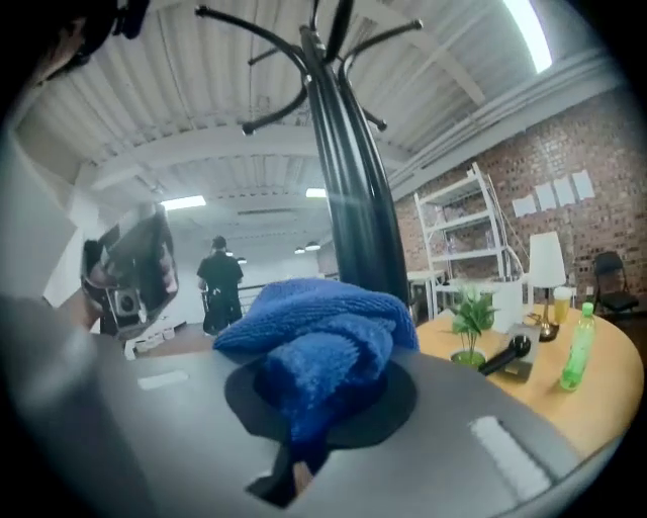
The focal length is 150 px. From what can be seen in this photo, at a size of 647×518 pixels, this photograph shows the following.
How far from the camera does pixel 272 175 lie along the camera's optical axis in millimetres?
2647

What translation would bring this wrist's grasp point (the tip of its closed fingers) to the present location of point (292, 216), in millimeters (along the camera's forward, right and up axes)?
(4022, -941, 1171)

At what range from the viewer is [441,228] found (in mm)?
1789

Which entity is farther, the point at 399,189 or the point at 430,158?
the point at 399,189

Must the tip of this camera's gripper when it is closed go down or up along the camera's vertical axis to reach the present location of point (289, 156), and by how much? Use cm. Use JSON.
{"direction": "up", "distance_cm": 169.9}

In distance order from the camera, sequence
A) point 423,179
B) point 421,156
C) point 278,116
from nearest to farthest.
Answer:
point 278,116 < point 421,156 < point 423,179

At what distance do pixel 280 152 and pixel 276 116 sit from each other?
1.99 meters

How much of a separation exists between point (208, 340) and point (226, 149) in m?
3.46

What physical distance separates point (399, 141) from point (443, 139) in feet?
2.49

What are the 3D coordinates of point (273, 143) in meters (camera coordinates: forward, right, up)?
(1.543, -0.642, 1.363)

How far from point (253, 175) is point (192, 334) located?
3861mm

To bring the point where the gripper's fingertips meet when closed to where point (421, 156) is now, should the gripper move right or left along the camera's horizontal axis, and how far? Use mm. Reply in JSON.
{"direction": "right", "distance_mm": 1503}

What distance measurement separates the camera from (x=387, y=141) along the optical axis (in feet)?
6.88

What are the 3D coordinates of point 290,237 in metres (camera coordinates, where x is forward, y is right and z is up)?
(4.914, -1.183, 0.618)

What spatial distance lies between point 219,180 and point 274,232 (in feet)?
8.13

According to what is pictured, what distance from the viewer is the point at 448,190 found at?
160.2cm

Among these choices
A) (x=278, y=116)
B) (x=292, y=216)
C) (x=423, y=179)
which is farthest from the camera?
(x=292, y=216)

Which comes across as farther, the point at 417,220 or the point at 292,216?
the point at 292,216

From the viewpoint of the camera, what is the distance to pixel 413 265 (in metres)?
2.97

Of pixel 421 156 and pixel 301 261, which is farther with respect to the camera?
pixel 301 261

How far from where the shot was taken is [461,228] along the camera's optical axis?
1.96 m

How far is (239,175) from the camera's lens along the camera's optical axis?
2.40 meters

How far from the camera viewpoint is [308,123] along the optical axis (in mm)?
1650

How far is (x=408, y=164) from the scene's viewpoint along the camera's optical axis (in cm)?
218.9

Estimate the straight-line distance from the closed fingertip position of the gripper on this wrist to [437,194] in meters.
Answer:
2.42

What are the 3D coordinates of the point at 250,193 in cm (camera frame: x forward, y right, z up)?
(311.0, -173.1, 141.1)

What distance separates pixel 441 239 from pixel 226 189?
4.27 meters
